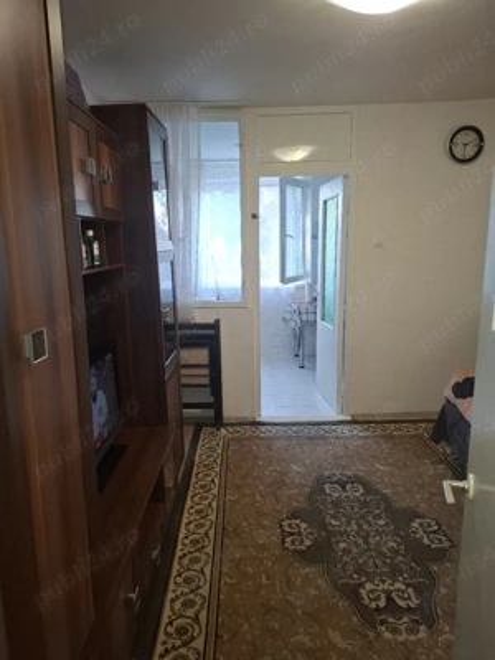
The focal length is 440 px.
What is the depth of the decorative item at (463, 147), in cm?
334.0
